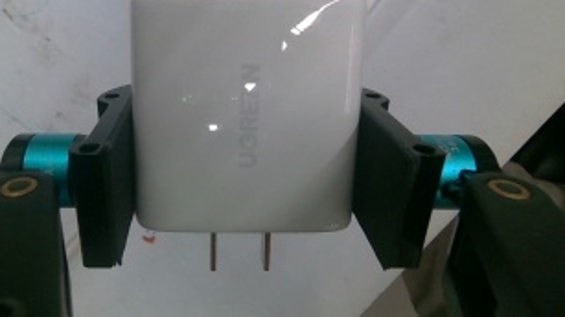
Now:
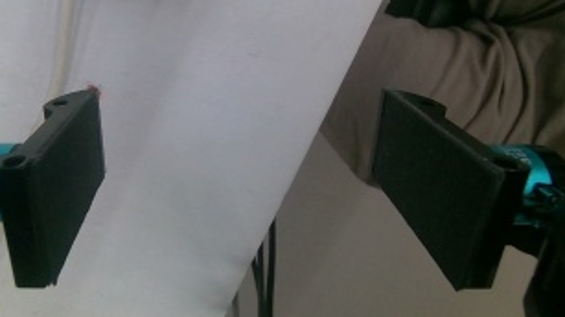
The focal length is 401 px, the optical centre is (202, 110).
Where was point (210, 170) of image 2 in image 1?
[313, 242]
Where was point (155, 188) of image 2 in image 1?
[253, 241]
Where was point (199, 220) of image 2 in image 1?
[285, 289]
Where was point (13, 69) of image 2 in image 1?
hidden
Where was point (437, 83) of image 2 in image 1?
hidden
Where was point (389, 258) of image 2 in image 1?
out of view
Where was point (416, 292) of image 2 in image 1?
out of view
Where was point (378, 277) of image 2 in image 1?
out of view
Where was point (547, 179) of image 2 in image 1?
on the gripper
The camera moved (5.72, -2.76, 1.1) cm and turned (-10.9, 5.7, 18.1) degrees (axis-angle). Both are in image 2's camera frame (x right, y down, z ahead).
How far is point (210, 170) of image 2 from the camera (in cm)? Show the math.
Same point in image 1: (313, 242)
Lens distortion: small
Corrected for the turn = (313, 242) rotated by (10.9, -5.7, -18.1) degrees = (290, 129)
Parallax in x = 290 - 210 = 80 px
Pixels from centre = 290 - 202 = 88 px
Depth = (focal length · move right - pixels from centre · move ahead) / parallax = (401 · 5.72 - 88 · 1.1) / 80 = (2293.72 - 96.8) / 80 = 2196.92 / 80 = 27.5 cm
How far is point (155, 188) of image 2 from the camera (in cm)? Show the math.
Same point in image 1: (253, 241)
Lens distortion: small
Corrected for the turn = (253, 241) rotated by (10.9, -5.7, -18.1) degrees = (237, 146)
Parallax in x = 237 - 155 = 82 px
Pixels from centre = 237 - 202 = 35 px
Depth = (focal length · move right - pixels from centre · move ahead) / parallax = (401 · 5.72 - 35 · 1.1) / 82 = (2293.72 - 38.5) / 82 = 2255.22 / 82 = 27.5 cm
